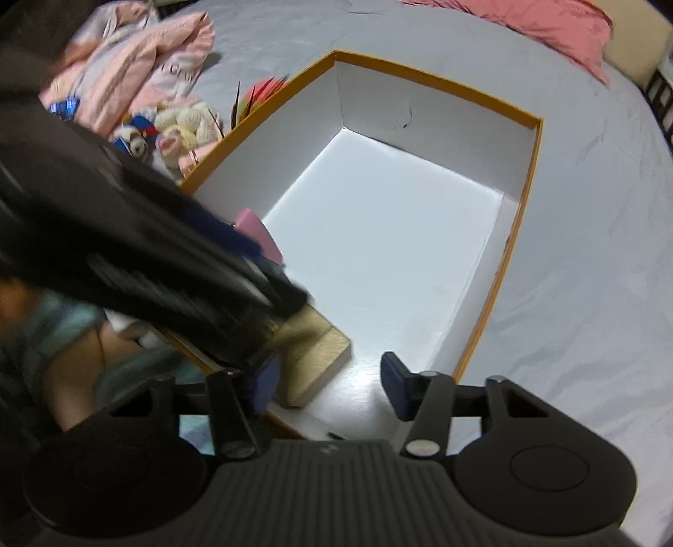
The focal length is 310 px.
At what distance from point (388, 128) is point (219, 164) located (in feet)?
0.657

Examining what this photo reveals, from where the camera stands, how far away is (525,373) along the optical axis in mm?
244

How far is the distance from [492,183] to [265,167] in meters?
0.240

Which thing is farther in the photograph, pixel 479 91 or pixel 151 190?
pixel 479 91

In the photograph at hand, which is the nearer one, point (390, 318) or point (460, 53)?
point (390, 318)

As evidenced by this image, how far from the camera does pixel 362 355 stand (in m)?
0.256

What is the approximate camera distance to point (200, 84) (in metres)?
0.472

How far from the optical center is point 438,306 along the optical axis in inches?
10.46

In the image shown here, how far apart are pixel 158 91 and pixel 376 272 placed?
48.0 cm

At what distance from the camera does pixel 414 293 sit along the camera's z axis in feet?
0.896

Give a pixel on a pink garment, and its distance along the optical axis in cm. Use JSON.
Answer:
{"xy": [139, 58], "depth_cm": 34.8}

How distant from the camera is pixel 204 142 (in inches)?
13.50

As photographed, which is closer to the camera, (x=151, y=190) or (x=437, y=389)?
(x=437, y=389)

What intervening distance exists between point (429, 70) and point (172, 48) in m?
0.463

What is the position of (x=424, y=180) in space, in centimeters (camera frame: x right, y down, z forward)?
(10.2, -11.3, 32.1)

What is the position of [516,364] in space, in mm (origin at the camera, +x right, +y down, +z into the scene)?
(172, 74, 248)

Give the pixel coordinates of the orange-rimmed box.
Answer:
(517, 235)

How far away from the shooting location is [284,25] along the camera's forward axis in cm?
56.6

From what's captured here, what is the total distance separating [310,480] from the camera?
0.155ft
